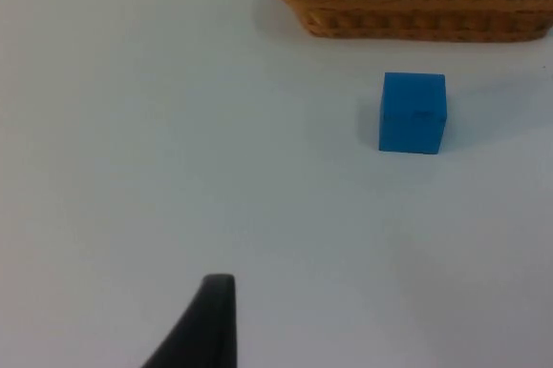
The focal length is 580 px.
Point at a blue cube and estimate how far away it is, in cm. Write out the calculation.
Location: (414, 101)
Opposite edges: (411, 152), (415, 74)
Size in the image = √((415 - 411)² + (152 - 74)²) = 78 px
True size ≈ 6.5 cm
Depth = focal length · true size / size in the image = 580 · 6.5 / 78 = 48.3 cm
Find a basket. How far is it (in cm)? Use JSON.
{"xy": [415, 6], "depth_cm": 53.4}
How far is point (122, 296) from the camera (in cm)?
43.3
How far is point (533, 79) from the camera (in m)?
0.547
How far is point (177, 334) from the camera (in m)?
0.090
